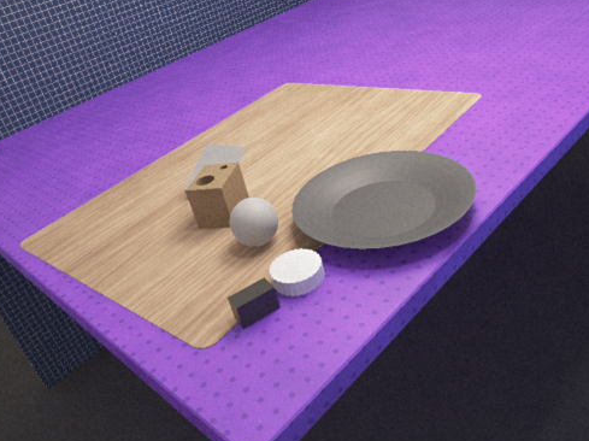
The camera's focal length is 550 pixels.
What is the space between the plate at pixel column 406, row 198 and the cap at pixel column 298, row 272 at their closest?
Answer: 1.2 cm.
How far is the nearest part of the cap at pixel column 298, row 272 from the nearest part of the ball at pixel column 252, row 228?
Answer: 3.8 cm.
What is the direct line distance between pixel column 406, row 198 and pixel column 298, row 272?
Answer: 17.9 cm.
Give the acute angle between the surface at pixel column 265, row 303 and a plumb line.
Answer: 0°.
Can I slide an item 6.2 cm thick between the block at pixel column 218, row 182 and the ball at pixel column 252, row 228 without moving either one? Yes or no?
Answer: No.
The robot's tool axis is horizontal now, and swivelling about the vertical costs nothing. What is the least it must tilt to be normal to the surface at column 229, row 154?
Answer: 74°.
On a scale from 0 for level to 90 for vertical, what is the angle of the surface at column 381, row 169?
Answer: 25°.
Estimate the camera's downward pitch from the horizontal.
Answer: 32°.
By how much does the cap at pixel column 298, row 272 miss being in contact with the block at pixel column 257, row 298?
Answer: 1.0 cm.
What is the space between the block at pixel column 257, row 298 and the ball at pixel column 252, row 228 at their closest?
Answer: 7.7 cm.
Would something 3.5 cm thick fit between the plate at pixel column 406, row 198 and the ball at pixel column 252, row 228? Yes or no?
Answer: No.
